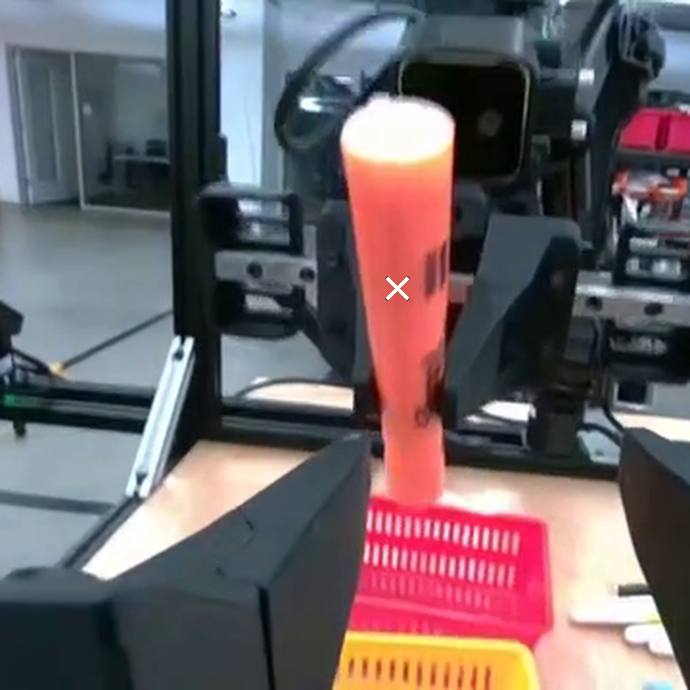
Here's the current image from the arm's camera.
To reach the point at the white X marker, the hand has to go left.
